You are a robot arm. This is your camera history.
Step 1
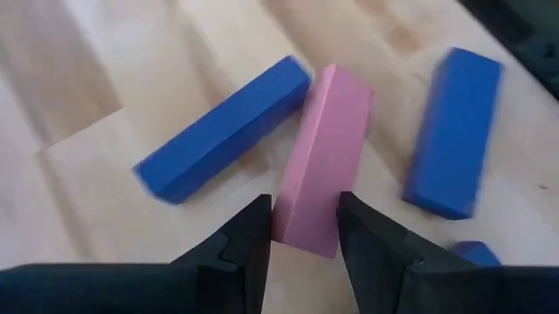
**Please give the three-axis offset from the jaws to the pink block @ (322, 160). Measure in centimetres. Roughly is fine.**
1 centimetre right, 2 centimetres up, 0 centimetres forward.

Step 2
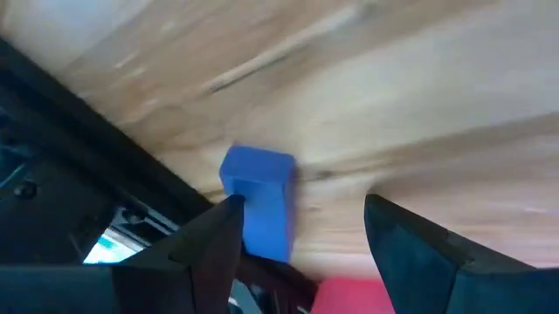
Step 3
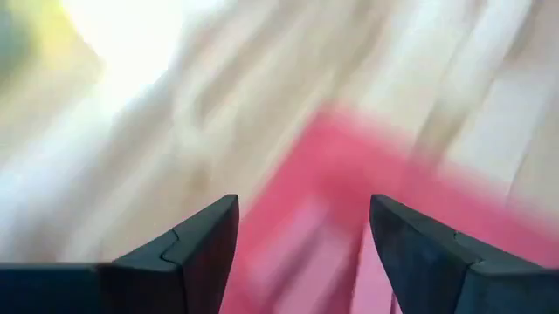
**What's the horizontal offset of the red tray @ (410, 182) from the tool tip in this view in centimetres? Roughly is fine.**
9 centimetres right.

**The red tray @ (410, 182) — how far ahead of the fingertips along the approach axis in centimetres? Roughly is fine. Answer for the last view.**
11 centimetres.

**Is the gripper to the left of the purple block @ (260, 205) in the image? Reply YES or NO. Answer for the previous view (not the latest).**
NO.

